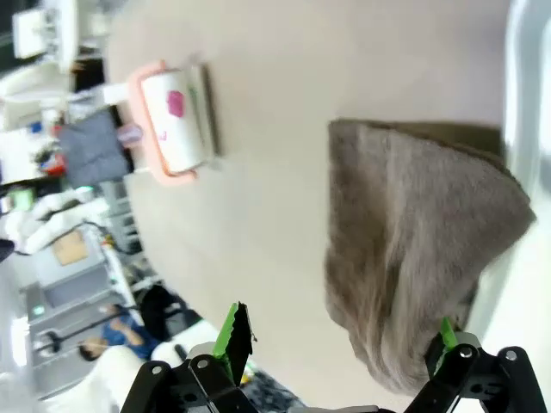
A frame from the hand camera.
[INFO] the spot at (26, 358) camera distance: 294.8 centimeters
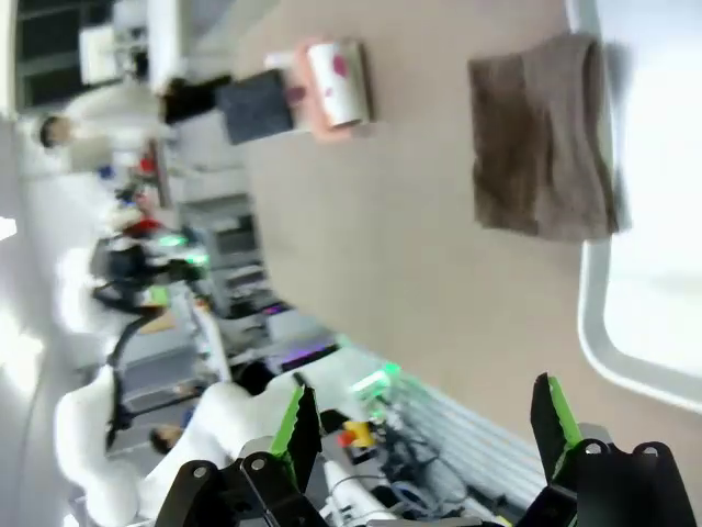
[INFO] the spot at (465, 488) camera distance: 71.8 centimeters
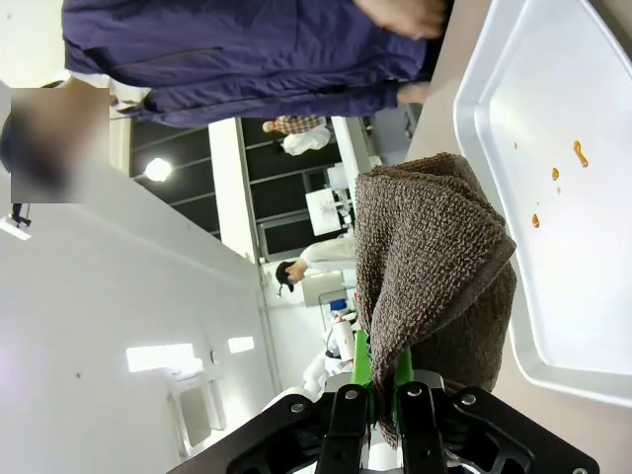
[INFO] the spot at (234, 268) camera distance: 487.3 centimeters
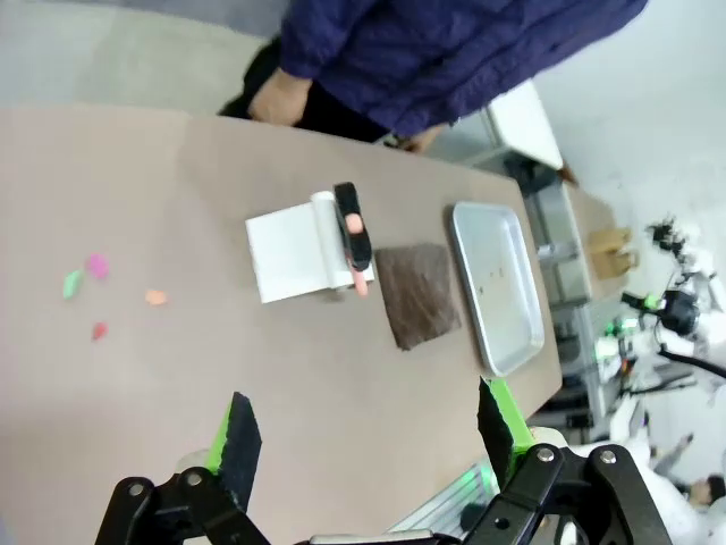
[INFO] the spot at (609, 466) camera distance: 8.4 centimeters
